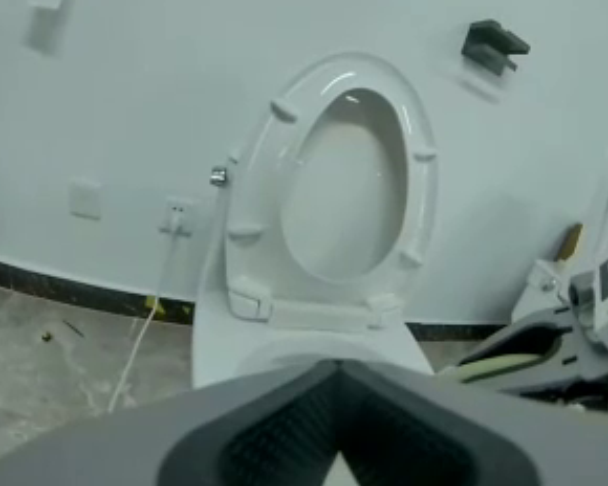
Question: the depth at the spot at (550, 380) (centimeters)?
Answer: roughly 17.3 cm

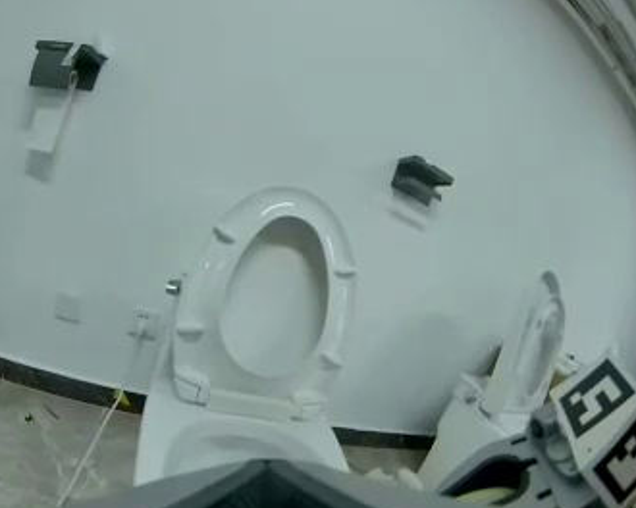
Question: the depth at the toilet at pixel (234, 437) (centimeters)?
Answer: roughly 47.1 cm

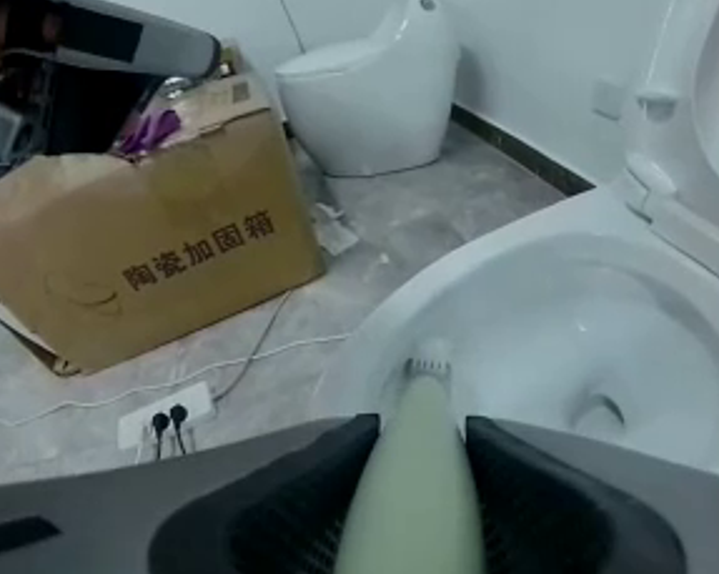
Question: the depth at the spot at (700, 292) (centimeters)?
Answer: roughly 30.3 cm

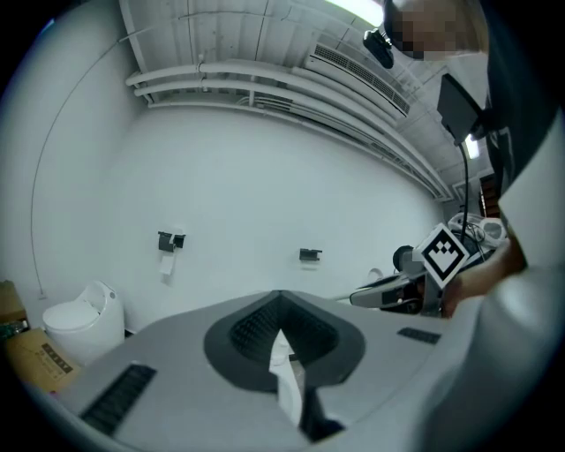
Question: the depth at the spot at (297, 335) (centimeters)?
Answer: roughly 8.1 cm

